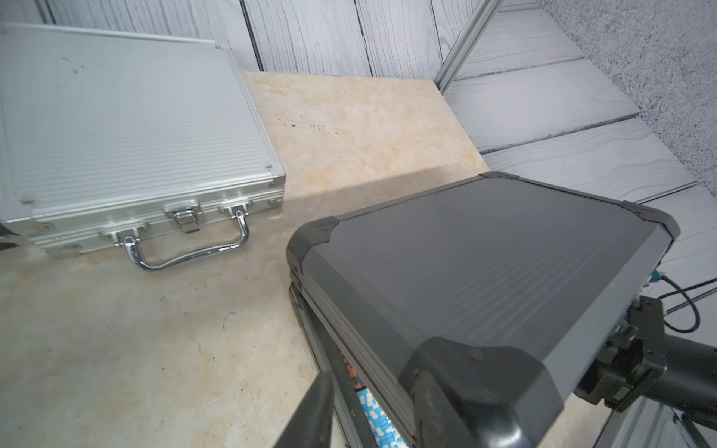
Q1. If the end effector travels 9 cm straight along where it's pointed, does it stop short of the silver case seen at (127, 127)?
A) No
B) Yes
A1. B

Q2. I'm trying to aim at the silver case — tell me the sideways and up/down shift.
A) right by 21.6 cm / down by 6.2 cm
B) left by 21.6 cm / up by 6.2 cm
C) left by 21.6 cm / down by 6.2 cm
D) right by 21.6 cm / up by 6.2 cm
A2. B

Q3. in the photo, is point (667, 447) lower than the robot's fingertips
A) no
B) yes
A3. B

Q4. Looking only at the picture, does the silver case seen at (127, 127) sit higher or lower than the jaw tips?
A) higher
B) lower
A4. A

